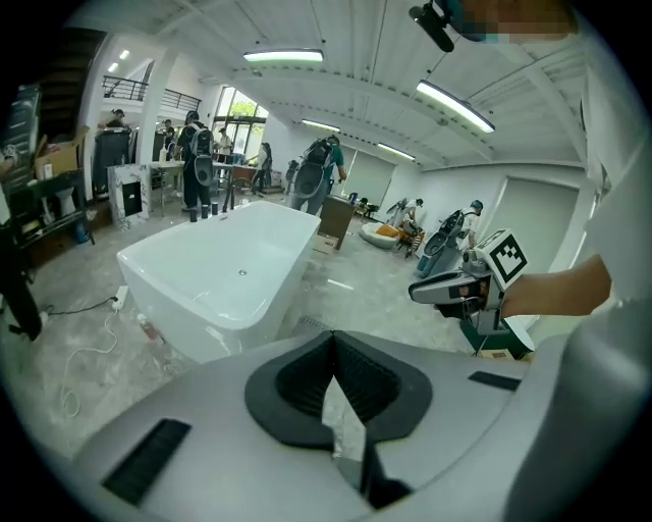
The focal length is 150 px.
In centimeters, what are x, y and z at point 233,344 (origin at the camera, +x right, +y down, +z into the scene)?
(-31.4, 28.9, 42.1)

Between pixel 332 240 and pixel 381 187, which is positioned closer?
pixel 332 240

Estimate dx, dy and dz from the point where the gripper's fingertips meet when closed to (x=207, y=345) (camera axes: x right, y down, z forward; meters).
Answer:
(-0.475, 0.288, 0.343)

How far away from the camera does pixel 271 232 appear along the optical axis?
1665mm

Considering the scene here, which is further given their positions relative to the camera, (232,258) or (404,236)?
(404,236)

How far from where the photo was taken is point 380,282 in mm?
2047

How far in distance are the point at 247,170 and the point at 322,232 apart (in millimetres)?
3146

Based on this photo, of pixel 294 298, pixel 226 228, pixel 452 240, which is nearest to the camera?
pixel 226 228

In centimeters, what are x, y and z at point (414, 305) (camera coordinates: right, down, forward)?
(112.6, 63.4, 180.8)

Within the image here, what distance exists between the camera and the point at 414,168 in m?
4.70

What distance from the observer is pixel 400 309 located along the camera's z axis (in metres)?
1.66

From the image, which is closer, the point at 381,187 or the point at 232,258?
the point at 232,258

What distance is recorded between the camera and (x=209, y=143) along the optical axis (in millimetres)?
1590

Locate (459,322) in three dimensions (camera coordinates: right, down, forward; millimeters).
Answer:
(1917, 957, 1722)

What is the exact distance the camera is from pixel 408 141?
135.88 inches

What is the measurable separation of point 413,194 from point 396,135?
2307mm

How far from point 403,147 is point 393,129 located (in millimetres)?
653

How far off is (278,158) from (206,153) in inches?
157.73

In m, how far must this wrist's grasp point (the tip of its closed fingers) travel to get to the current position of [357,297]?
1.59

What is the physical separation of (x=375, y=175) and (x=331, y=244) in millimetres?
4214

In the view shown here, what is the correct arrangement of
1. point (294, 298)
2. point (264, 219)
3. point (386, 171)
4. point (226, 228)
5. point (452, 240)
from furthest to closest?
point (386, 171) > point (452, 240) > point (264, 219) > point (294, 298) > point (226, 228)

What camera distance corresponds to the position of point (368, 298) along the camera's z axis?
1.67 metres

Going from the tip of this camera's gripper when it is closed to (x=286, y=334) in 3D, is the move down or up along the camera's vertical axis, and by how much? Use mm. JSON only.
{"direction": "down", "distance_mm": 497}

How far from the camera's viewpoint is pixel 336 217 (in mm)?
2306

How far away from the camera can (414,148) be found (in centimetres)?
350.4

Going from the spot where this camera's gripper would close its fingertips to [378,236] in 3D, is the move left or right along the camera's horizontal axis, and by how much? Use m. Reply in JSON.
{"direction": "right", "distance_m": 1.151}

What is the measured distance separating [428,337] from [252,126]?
7696mm
